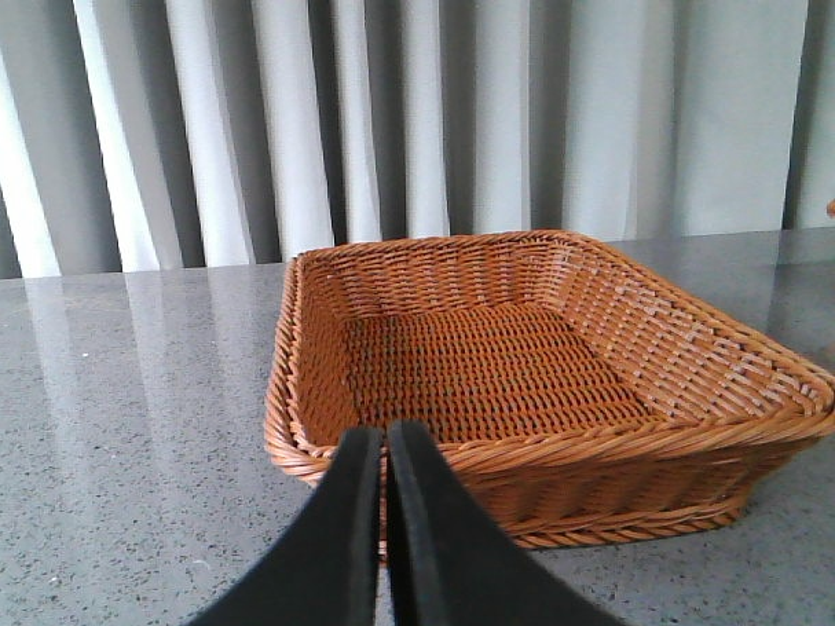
The left/right gap between the gripper fingers and the brown wicker basket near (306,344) measures 2 inches left.
Counting only the direction the gripper points, the brown wicker basket is ahead of the jaw tips by 10 inches.
